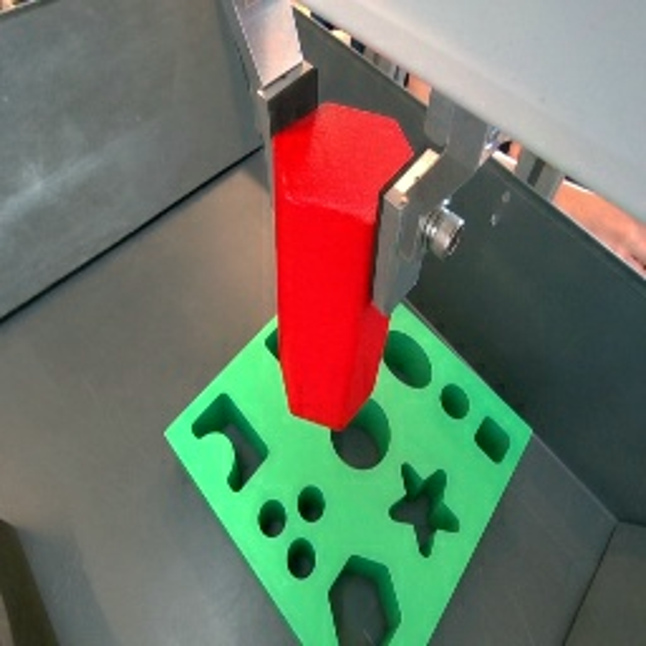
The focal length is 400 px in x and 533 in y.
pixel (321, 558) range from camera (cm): 29.3
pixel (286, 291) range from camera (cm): 14.2
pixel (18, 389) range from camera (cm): 39.0
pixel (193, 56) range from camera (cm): 50.1
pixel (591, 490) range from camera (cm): 37.5
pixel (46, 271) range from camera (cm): 43.6
